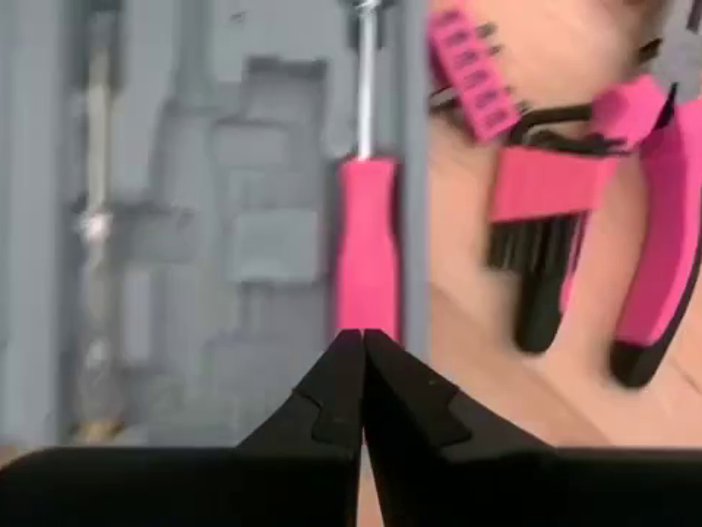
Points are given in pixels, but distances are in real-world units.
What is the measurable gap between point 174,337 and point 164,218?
39 millimetres

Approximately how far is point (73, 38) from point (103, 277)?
0.077 metres

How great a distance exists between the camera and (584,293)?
0.622ft

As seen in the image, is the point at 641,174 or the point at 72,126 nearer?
the point at 72,126

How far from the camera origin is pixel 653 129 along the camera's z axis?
0.605ft

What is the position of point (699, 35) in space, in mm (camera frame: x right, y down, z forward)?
(128, -84, 184)

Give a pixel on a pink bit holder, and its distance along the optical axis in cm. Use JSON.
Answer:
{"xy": [470, 66], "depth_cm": 17.4}

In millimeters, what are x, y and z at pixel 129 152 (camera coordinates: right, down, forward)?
(-69, -34, 142)

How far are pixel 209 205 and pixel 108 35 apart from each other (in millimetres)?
64

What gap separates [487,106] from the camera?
6.88 inches

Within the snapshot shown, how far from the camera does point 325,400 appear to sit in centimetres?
7.0

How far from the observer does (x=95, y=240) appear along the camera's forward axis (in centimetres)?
14.1

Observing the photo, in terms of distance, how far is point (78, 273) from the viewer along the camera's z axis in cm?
14.0

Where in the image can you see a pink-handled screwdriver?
[366,251]

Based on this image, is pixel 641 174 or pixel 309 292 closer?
pixel 309 292

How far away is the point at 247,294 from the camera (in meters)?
0.155

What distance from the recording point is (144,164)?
143 millimetres

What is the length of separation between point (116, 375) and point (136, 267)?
36 millimetres

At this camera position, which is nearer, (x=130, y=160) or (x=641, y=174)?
(x=130, y=160)
